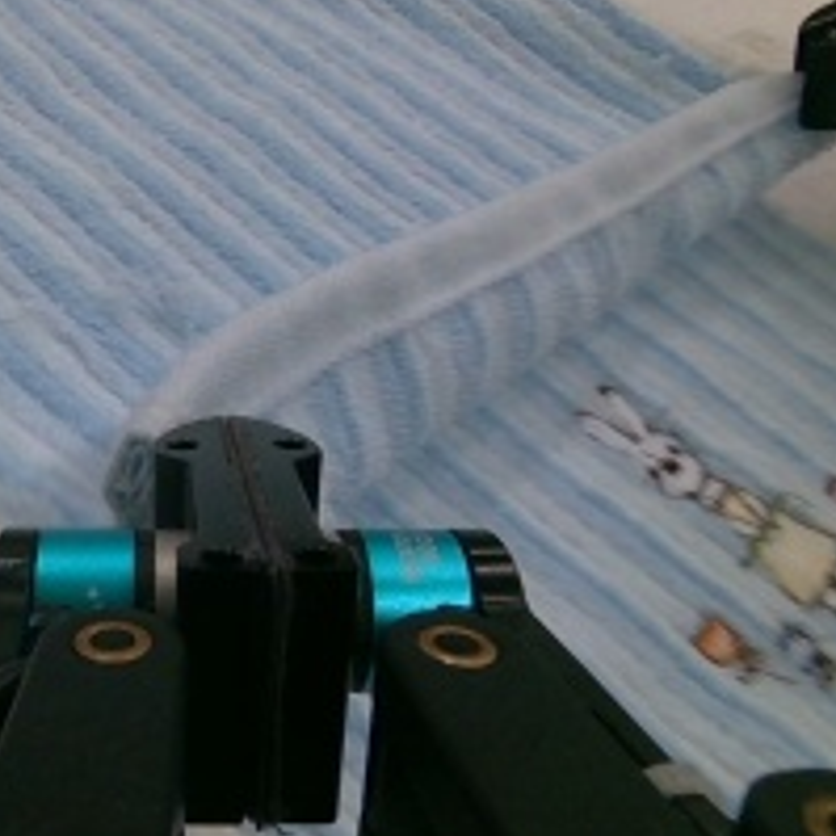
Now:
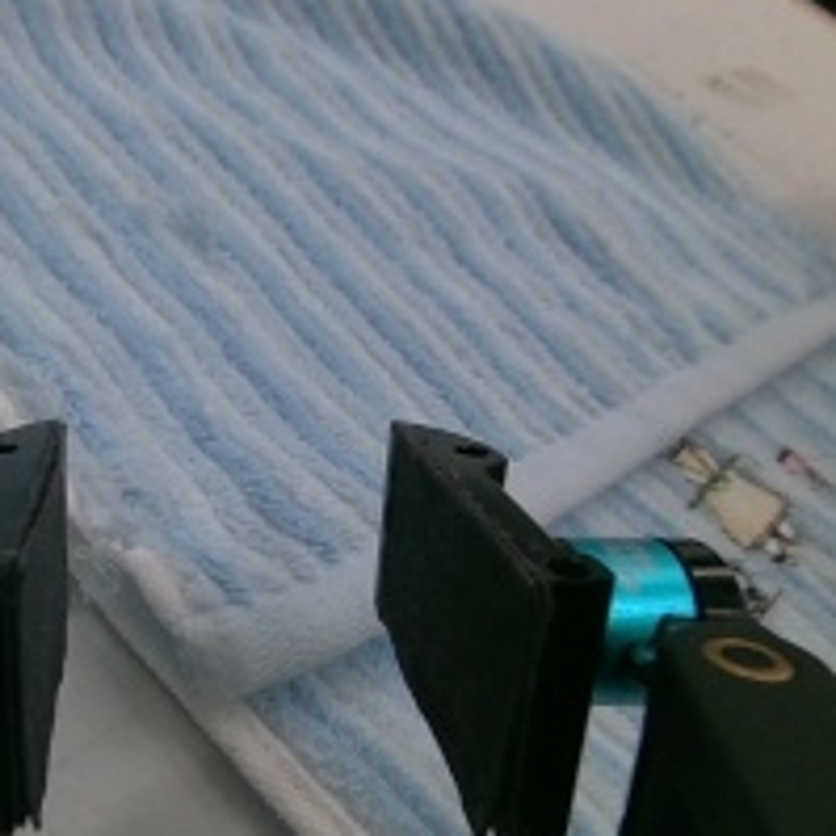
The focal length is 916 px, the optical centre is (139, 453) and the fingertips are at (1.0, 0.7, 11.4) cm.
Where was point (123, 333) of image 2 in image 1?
[110, 448]
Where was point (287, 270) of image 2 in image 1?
[270, 339]
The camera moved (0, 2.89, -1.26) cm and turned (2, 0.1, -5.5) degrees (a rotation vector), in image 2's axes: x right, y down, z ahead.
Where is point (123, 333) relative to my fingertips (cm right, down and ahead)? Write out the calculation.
Match in image 1: (110, 448)
Lens distortion: small
Corrected for the turn = (110, 448) rotated by (-2, -0.1, 5.5) degrees = (107, 477)
Shift in y = 477 - 333 = 144 px
Pixels from centre = 477 - 453 = 24 px
Depth = (focal length * move down - pixels from centre * move ahead) / shift = (916 * 2.89 - 24 * (-1.26)) / 144 = (2647.24 - (-30.24)) / 144 = 2677.48 / 144 = 18.6 cm
Right of the camera = (x - centre x) * depth / focal length = (123 - 139) * 18.6 / 916 = -0.3 cm
Down from the camera = (y - centre y) * depth / focal length = (333 - 453) * 18.6 / 916 = -2.4 cm
Offset = (right, down, depth) - fingertips = (-0.3, -2.4, 18.6) - (1.0, 0.7, 11.4) = (-1.3, -3.1, 7.2) cm
Is that point where the fingertips would close? no
